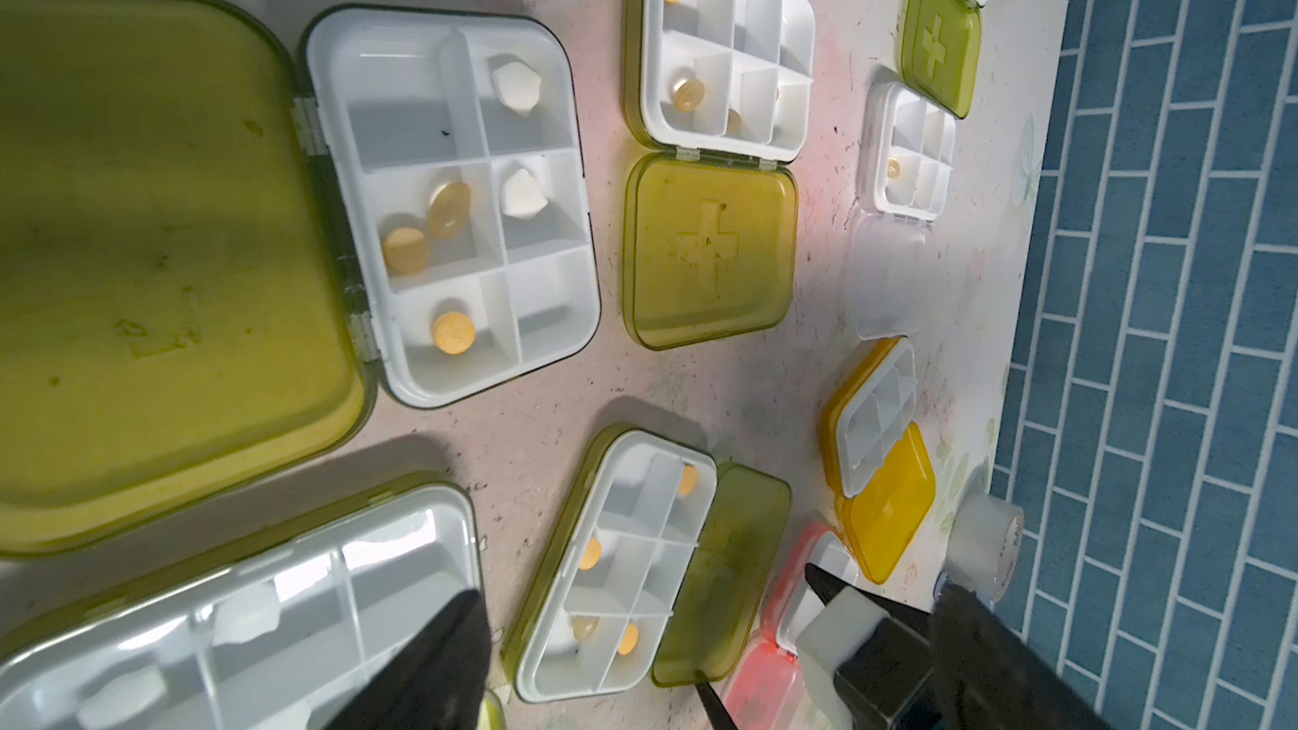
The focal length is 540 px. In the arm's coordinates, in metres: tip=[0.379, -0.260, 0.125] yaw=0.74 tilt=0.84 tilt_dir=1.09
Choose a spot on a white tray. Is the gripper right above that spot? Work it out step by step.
White tray: pixel (418, 123)
Going straight down, the gripper lands at: (456, 408)
Error right in the image ≈ -0.008 m
Error up in the image ≈ 0.079 m
Image right, in the arm's axes = (cos(yaw), sin(yaw)) = (cos(0.74), sin(0.74)) = (0.738, 0.674)
Image up, in the arm's axes = (-sin(yaw), cos(yaw)) = (-0.674, 0.738)
Move = error right × image right + error up × image up = -0.008 × (0.738, 0.674) + 0.079 × (-0.674, 0.738) = (-0.059, 0.053) m
Goal = tip + move = (0.379, -0.260) + (-0.059, 0.053) = (0.320, -0.207) m
Distance to move = √((-0.059)² + 0.053²) = 0.079 m
Lined up (within 0.02 m)? 0.079 ≥ 0.02, so no
